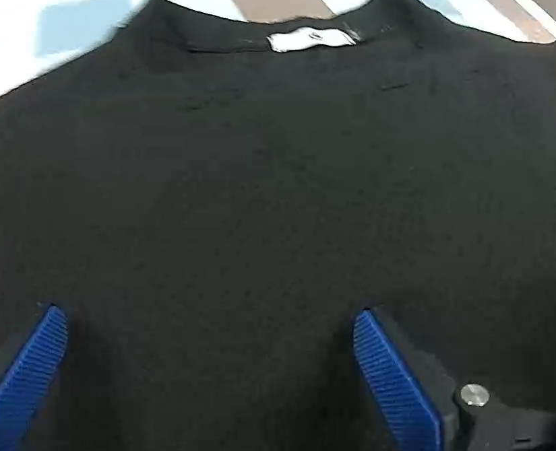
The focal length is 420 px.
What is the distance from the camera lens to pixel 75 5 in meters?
0.216

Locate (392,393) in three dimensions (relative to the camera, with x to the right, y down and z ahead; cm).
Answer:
(2.8, 3.9, 8.9)

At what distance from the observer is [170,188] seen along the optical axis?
0.459 feet

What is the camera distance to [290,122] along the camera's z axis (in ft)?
0.539

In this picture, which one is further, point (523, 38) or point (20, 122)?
point (523, 38)

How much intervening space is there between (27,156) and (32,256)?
0.152ft

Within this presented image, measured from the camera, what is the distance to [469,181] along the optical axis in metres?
0.163

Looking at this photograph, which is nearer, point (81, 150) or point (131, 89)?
point (81, 150)

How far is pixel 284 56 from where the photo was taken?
0.191 meters

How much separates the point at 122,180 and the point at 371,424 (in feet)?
0.375

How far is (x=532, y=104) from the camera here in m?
0.205

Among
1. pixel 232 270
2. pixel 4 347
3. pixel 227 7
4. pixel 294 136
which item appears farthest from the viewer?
pixel 227 7

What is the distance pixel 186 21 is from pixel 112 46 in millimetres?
42

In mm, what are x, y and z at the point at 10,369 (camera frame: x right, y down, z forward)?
(-55, 32, 71)

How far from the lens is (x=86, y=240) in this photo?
4.87 inches

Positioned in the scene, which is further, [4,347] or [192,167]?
[192,167]

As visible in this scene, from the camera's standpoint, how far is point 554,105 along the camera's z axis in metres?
0.210

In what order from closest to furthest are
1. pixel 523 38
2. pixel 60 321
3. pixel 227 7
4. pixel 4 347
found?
pixel 4 347
pixel 60 321
pixel 227 7
pixel 523 38

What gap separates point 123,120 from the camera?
154mm

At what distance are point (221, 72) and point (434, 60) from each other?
122 mm

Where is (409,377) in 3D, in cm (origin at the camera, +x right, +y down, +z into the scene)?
(3.0, 3.3, 8.4)

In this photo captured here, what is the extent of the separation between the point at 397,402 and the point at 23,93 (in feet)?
0.608

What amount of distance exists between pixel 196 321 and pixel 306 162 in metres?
0.072
